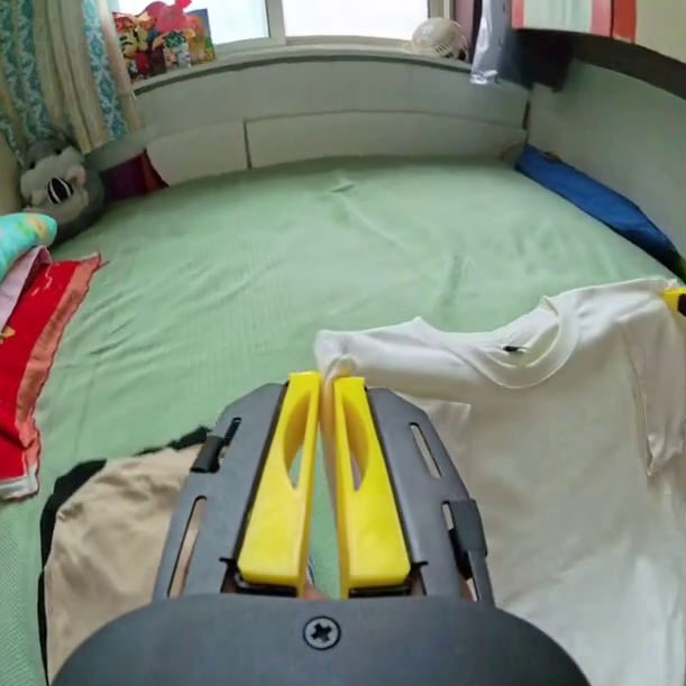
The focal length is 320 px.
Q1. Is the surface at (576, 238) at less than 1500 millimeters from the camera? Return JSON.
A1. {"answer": true}

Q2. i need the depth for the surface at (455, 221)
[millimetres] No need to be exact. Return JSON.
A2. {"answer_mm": 742}

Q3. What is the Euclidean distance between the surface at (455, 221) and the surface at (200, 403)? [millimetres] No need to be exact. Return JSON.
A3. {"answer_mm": 699}

